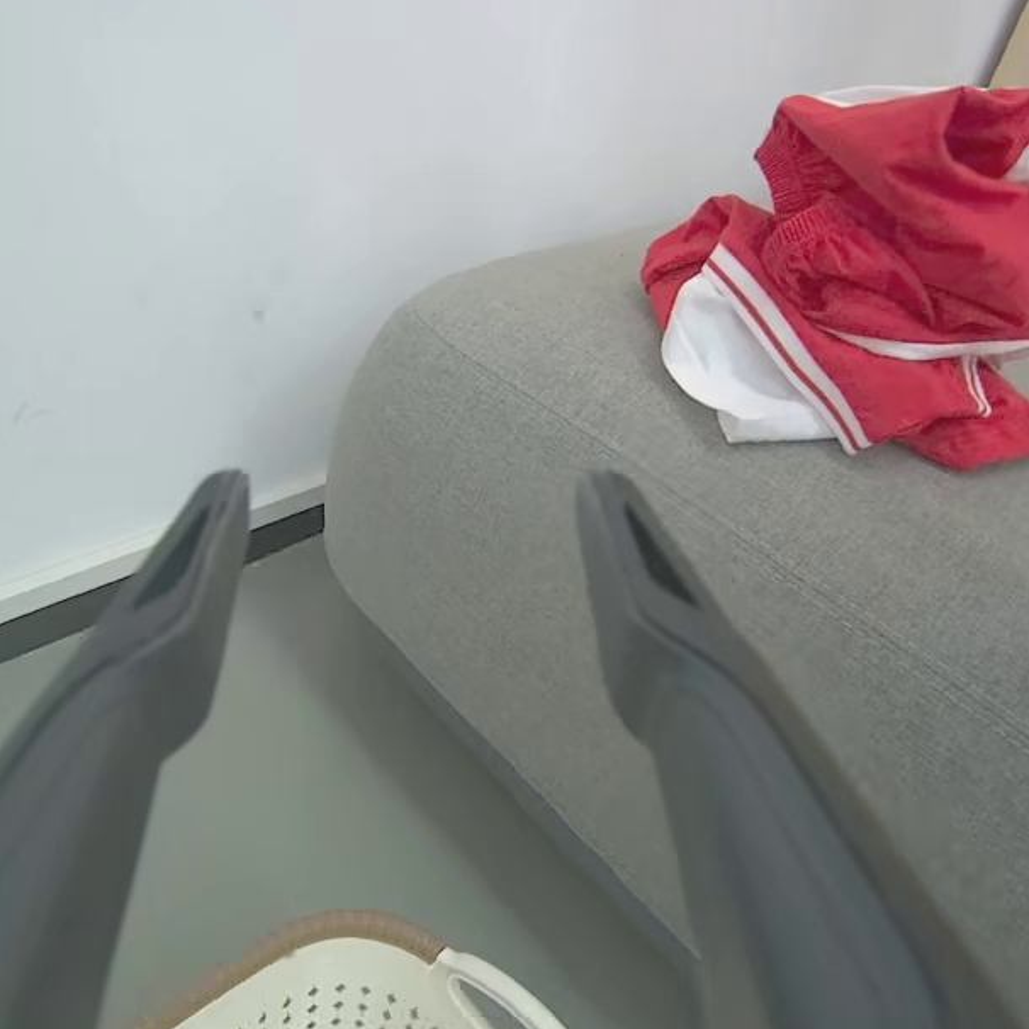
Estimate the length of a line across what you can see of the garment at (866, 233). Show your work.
True size: about 16.7 cm
Edges: (841, 443), (884, 88)
Size in pixels = sqrt((884 - 841)^2 + (443 - 88)^2) = 358 px
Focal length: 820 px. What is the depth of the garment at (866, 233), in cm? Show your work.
Depth = focal length * true size / size in pixels = 820 * 16.7 / 358 = 38.3 cm
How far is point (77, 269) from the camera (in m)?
0.52
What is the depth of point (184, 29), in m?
0.49
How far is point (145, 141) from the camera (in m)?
0.51
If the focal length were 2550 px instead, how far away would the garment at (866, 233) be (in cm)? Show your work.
Depth = focal length * true size / size in pixels = 2550 * 16.7 / 358 = 119.0 cm
